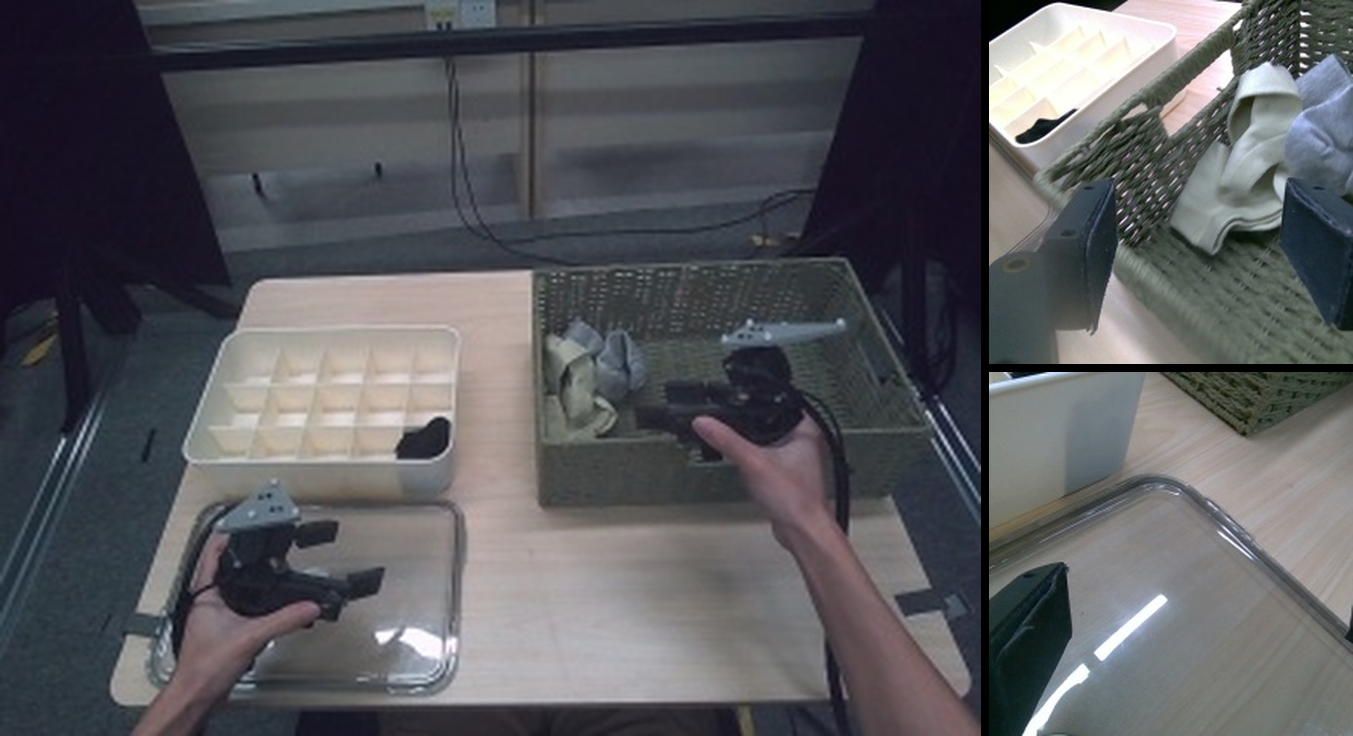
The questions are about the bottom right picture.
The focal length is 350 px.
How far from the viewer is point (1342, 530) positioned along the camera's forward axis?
0.235 meters

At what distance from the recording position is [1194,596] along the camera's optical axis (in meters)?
0.178

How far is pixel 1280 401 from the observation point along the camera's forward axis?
267mm

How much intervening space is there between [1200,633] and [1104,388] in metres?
0.120

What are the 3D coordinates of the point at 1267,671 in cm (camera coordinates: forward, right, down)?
(16.2, 4.6, 5.6)

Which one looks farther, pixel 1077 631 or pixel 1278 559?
pixel 1278 559

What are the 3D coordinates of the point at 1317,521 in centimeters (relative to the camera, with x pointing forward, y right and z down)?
(23.5, 10.0, -2.2)

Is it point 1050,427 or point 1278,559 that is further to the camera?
point 1278,559

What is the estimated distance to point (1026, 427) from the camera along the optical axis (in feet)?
0.455

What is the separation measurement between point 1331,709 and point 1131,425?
17.5 centimetres

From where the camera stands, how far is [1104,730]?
134 mm

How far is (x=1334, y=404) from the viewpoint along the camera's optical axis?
0.339m

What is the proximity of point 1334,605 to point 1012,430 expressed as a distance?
0.606 feet

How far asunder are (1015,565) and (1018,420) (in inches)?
2.63

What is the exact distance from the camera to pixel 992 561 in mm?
163

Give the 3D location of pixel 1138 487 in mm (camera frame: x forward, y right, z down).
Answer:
(212, -20, -40)

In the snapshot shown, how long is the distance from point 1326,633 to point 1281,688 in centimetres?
4.4

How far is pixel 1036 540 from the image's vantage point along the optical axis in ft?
0.574

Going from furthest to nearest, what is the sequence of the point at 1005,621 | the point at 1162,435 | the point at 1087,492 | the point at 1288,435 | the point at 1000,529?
the point at 1288,435, the point at 1162,435, the point at 1087,492, the point at 1000,529, the point at 1005,621

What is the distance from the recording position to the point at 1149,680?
14.9cm

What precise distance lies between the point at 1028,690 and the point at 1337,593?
183 millimetres

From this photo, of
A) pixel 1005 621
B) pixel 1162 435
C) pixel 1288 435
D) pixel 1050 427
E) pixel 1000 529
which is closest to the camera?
pixel 1005 621
